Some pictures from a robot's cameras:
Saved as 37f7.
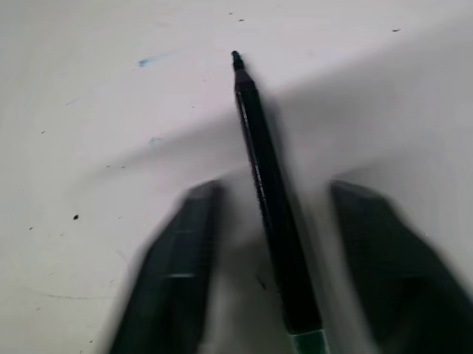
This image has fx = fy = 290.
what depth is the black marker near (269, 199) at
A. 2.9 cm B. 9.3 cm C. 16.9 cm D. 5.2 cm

B.

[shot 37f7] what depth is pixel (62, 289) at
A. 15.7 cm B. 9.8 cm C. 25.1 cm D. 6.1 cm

B.

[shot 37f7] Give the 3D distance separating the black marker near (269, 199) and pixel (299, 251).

1.9 cm.

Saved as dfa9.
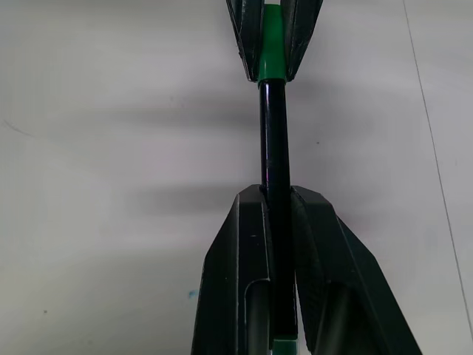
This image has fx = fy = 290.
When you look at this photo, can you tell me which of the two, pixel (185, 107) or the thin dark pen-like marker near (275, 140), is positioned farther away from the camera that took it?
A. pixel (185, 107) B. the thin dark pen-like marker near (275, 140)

A.

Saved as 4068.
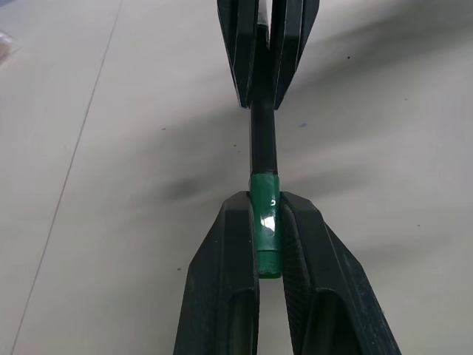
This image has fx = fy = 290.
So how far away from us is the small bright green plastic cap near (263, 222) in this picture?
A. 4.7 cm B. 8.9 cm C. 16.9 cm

B.

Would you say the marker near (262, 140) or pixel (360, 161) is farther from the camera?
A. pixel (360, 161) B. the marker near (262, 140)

A.

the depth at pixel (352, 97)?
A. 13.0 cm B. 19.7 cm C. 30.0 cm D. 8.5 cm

B.

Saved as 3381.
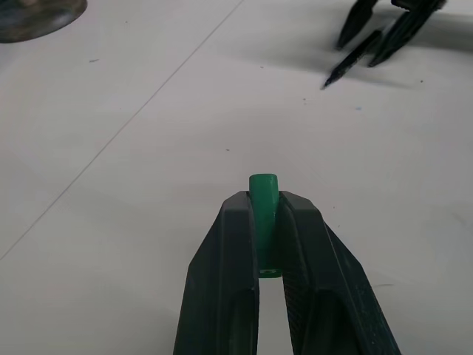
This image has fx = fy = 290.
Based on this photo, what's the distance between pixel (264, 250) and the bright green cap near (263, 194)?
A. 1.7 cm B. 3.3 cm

A.

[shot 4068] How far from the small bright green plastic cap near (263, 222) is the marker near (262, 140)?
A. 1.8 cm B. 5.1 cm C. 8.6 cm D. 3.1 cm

D.

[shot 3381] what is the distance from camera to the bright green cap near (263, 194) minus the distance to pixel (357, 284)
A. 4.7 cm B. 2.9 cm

B.

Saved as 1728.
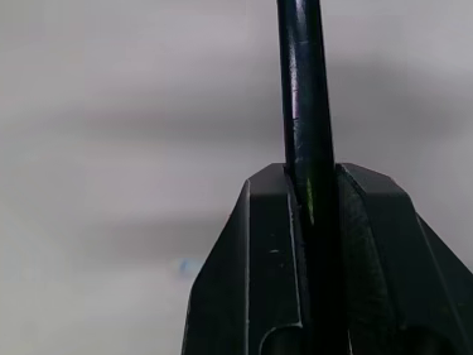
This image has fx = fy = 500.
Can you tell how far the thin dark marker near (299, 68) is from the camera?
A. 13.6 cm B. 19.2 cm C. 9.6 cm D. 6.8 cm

C.

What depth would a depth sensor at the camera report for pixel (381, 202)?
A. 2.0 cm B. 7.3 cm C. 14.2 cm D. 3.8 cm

B.

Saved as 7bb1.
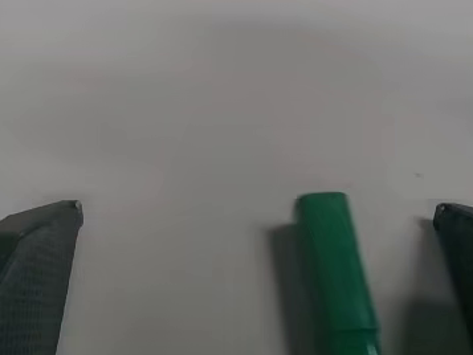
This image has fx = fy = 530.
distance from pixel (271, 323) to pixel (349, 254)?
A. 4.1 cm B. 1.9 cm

B.

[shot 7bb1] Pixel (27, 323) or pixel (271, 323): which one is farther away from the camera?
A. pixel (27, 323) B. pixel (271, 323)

B.

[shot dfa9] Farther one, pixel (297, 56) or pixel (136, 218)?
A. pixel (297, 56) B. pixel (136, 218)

B.

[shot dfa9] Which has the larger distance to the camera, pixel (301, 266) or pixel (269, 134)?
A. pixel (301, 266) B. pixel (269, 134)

B.

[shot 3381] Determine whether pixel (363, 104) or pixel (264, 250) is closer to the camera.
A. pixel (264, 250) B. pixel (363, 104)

A.

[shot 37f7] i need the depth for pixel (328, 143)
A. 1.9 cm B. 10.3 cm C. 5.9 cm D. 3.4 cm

B.

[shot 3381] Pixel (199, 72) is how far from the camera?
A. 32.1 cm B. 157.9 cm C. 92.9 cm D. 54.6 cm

A.

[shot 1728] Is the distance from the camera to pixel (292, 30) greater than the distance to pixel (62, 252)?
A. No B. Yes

A.

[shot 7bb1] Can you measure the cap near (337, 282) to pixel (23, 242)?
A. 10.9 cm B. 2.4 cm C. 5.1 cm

C.

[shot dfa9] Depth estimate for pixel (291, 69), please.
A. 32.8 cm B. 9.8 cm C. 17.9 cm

B.

